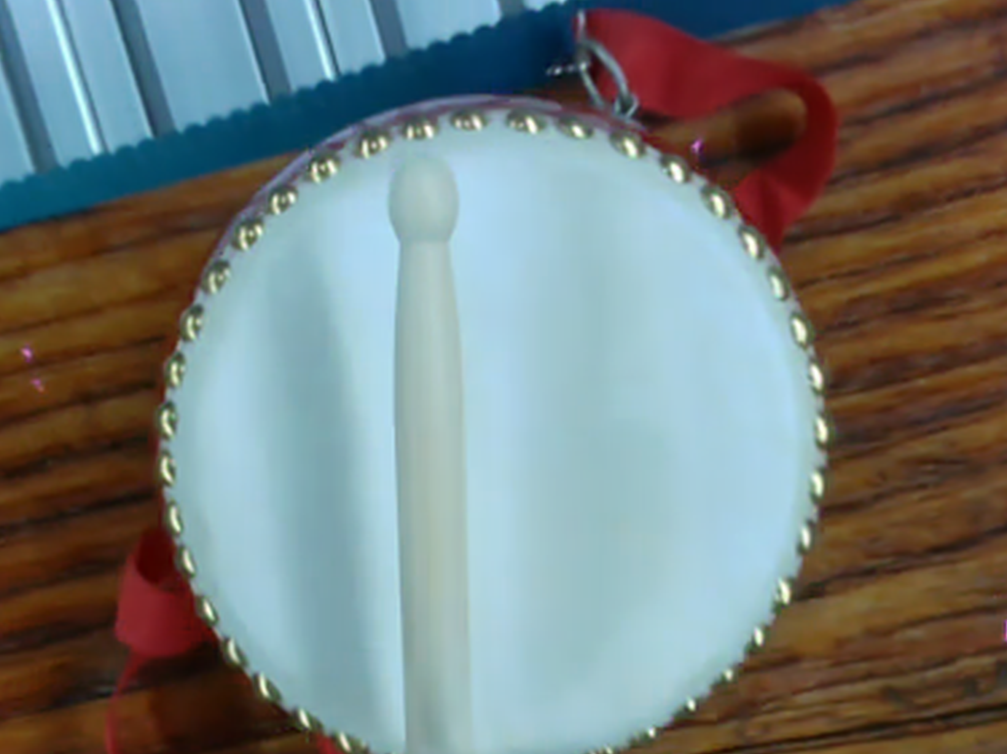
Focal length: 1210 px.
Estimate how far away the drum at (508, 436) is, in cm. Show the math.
Actual size ≈ 16.2 cm
Edges: (166, 384), (822, 485)
Size in pixels = √((822 − 166)² + (485 − 384)²) = 664 px
Depth = focal length × actual size / size in pixels = 1210 × 16.2 / 664 = 29.5 cm
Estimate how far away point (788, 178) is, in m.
0.39
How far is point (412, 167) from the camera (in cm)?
27.5
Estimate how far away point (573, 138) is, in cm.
28.4
